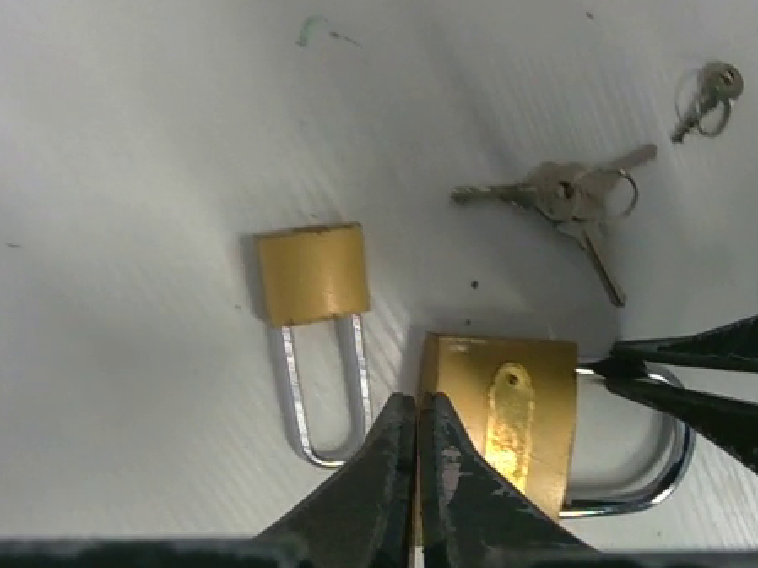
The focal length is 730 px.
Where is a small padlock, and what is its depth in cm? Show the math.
Location: (309, 256)
Edges: (277, 352), (364, 341)
Size in pixels = sqrt((364 - 277)^2 + (352 - 341)^2) = 88 px
Actual size ≈ 2.6 cm
Depth = focal length * actual size / size in pixels = 730 * 2.6 / 88 = 21.6 cm
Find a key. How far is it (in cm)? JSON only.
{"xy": [723, 81], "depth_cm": 26.2}
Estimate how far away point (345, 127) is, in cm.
21.3
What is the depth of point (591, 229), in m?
0.246
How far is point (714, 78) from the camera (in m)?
0.260
